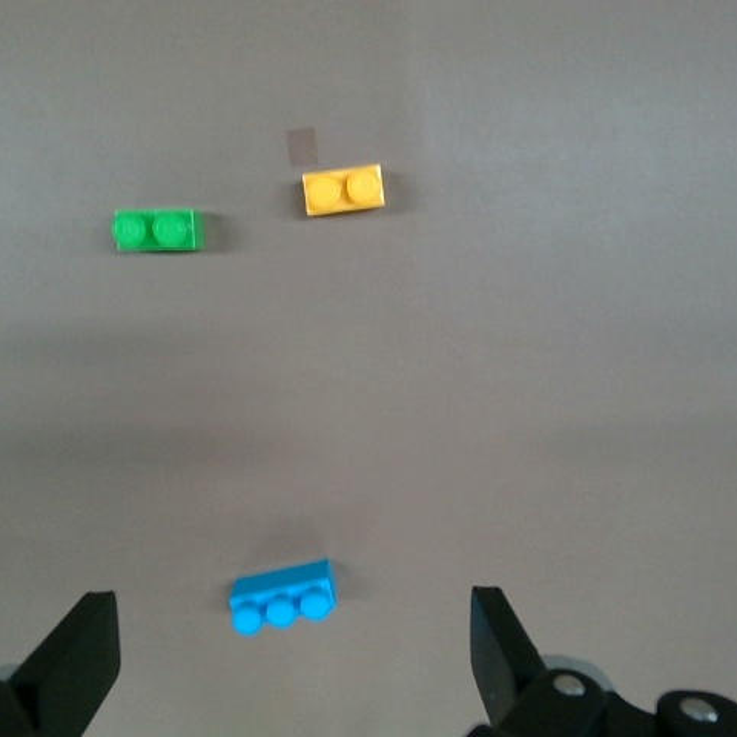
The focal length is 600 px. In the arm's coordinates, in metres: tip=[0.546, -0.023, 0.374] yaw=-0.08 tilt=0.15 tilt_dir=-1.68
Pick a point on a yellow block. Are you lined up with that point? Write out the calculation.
Yellow block: pixel (338, 191)
Spot straight below the gripper: (324, 346)
Error right in the picture ≈ 0.015 m
Error up in the picture ≈ 0.131 m
Picture right, in the arm's axes = (cos(yaw), sin(yaw)) = (cos(-0.08), sin(-0.08)) = (0.997, -0.080)
Picture up, in the arm's axes = (-sin(yaw), cos(yaw)) = (0.080, 0.997)
Move = error right * picture right + error up * picture up = 0.015 * (0.997, -0.080) + 0.131 * (0.080, 0.997) = (0.025, 0.129) m
Target = tip + move = (0.546, -0.023) + (0.025, 0.129) = (0.571, 0.106) m
Length of the move = sqrt(0.025^2 + 0.129^2) = 0.131 m
Lined up (within 0.02 m)? 0.131 >= 0.02, so no
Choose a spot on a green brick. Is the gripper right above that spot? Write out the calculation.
Green brick: pixel (137, 229)
Spot straight below the gripper: (324, 346)
Error right in the picture ≈ -0.141 m
Error up in the picture ≈ 0.105 m
Picture right, in the arm's axes = (cos(yaw), sin(yaw)) = (cos(-0.08), sin(-0.08)) = (0.997, -0.080)
Picture up, in the arm's axes = (-sin(yaw), cos(yaw)) = (0.080, 0.997)
Move = error right * picture right + error up * picture up = -0.141 * (0.997, -0.080) + 0.105 * (0.080, 0.997) = (-0.132, 0.116) m
Target = tip + move = (0.546, -0.023) + (-0.132, 0.116) = (0.414, 0.093) m
Length of the move = sqrt((-0.132)^2 + 0.116^2) = 0.176 m
Lined up (within 0.02 m)? 0.176 >= 0.02, so no
